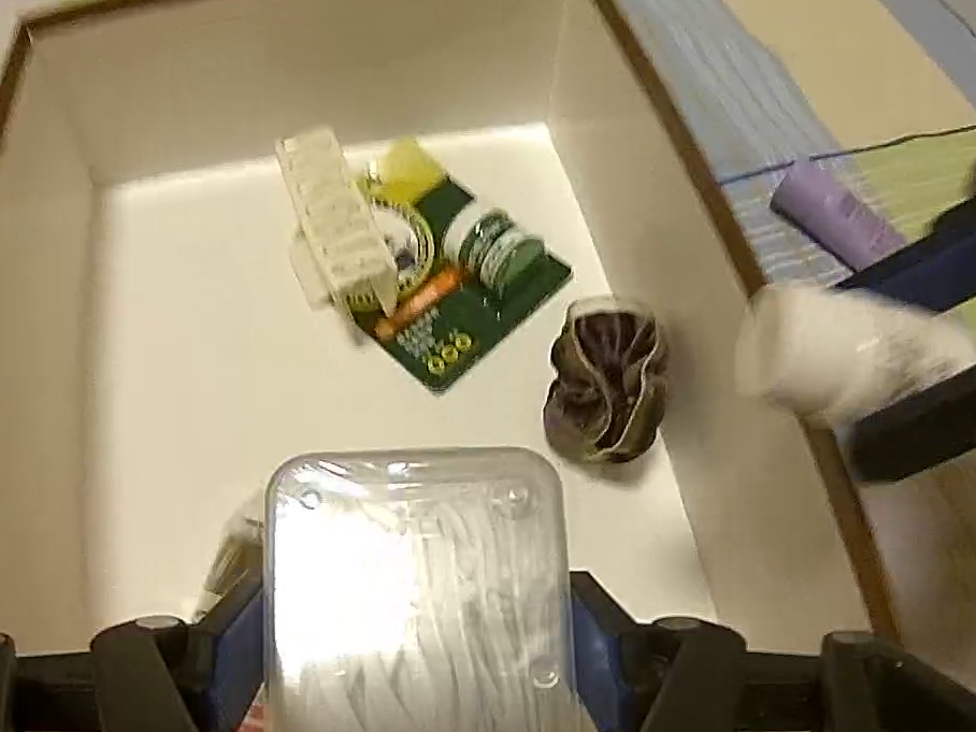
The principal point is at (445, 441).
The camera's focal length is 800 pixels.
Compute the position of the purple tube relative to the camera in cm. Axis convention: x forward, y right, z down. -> 35.0, 20.3, -8.6
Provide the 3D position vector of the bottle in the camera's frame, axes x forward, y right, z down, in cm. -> 12.7, 7.4, -0.7
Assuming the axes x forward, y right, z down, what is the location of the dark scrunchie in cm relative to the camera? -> 27.8, 6.5, -0.4
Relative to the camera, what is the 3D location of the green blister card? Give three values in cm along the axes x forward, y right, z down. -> 35.4, 1.8, -5.1
